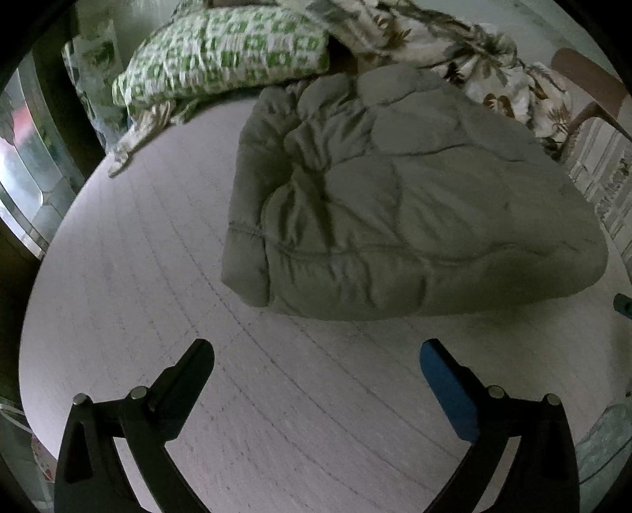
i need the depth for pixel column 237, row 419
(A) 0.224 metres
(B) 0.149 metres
(B)
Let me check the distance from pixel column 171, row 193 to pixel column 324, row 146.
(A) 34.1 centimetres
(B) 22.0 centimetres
(B)
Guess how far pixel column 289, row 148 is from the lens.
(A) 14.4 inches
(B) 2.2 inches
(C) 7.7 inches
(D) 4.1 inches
(C)
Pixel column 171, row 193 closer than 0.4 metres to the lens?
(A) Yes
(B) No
(A)
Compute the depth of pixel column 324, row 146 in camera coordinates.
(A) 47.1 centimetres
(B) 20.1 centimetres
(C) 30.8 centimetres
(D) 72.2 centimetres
(B)
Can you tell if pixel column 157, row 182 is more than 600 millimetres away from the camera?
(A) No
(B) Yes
(A)
